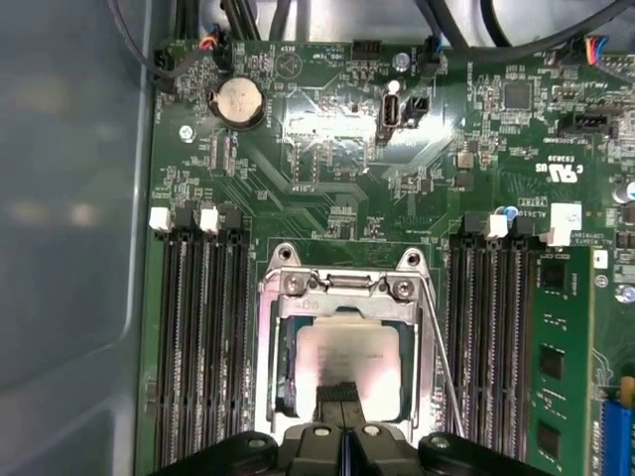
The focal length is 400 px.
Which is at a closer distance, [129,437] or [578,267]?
[578,267]

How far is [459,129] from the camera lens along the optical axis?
17.3cm

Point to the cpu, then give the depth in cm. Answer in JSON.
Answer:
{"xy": [348, 347], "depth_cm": 16.3}

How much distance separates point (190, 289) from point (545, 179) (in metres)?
0.16

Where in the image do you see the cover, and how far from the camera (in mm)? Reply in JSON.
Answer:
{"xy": [341, 285], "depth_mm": 166}

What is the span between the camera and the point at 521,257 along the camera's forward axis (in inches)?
6.47

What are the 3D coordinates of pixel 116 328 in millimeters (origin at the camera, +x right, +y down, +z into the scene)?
(-80, 35, 158)

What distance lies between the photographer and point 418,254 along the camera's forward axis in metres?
0.17

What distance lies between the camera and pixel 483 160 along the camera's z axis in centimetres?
17.1

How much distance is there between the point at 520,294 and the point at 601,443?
7.4 centimetres

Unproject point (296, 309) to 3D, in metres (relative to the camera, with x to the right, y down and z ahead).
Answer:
(-0.008, 0.028, 0.165)

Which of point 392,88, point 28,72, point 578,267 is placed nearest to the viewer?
point 28,72

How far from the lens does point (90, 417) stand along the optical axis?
145mm

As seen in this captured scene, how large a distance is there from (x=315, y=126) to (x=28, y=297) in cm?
12.4

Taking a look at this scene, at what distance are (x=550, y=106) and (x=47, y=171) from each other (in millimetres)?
196

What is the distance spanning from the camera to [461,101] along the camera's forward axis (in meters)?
0.17

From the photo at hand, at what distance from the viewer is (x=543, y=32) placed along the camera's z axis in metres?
0.19

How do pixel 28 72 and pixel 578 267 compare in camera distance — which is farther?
pixel 578 267

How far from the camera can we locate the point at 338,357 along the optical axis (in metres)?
0.16
